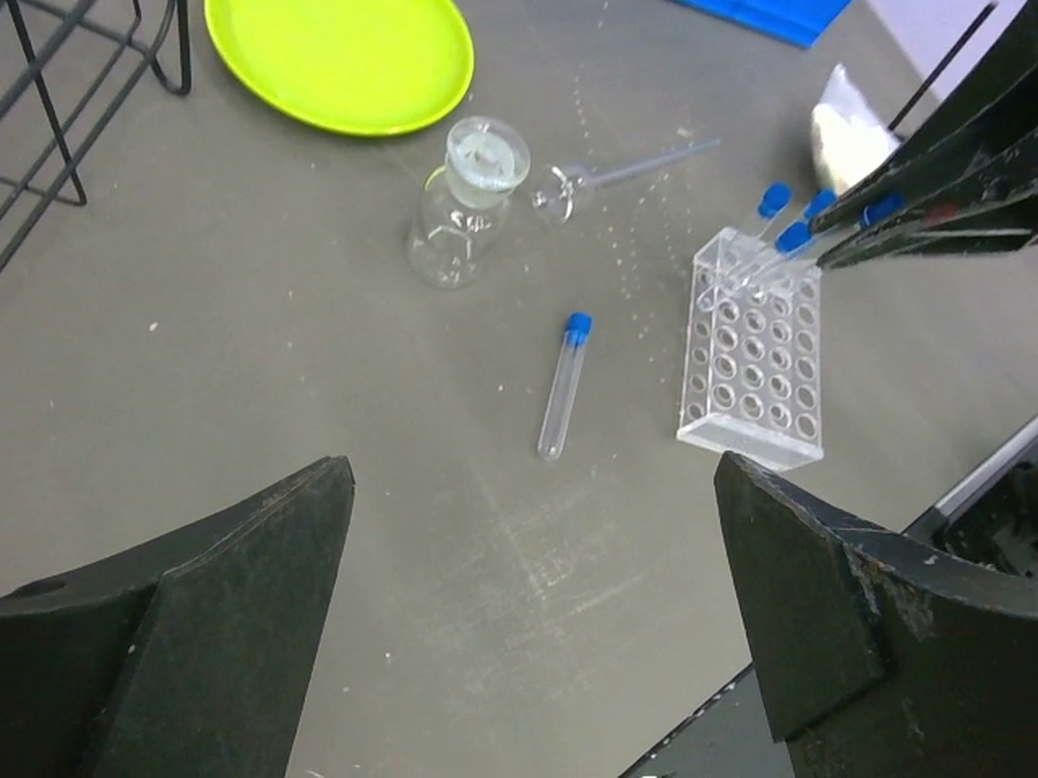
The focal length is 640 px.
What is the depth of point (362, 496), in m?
0.297
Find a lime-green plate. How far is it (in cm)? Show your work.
Position in the image: (347, 65)
Opposite edges: (229, 68), (472, 68)
Span in the image = 472 - 229 = 243 px
Real span ≈ 13.9 cm
Distance = focal length * real span / span in the image = 640 * 13.9 / 243 = 36.6 cm
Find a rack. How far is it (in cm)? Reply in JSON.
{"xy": [127, 41], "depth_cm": 33.2}
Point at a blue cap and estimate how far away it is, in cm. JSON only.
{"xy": [776, 198], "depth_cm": 33.6}
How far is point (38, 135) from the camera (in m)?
0.301
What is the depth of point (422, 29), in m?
0.399
